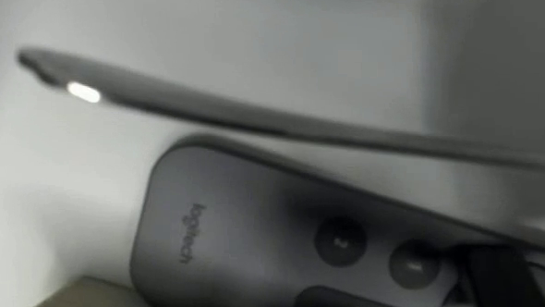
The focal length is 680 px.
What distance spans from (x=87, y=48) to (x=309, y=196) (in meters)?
0.065

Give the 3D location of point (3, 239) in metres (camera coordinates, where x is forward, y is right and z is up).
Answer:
(0.190, -0.071, -0.024)

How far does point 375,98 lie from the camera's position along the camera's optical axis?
168 mm

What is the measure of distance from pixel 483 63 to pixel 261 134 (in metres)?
0.057

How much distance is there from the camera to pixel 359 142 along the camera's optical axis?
0.553ft

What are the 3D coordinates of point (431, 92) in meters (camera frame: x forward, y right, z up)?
(0.165, 0.039, 0.015)

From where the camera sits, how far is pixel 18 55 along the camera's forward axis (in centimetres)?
17.8

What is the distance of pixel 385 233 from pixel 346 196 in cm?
1.4

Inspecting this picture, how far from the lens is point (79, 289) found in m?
0.180

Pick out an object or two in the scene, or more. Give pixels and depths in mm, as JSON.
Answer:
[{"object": "grey remote", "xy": [251, 246], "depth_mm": 175}]

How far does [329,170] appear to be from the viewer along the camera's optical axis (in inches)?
6.81

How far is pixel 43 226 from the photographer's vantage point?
0.188 metres

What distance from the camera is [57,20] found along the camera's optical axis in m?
0.176

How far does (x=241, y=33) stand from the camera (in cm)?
16.9
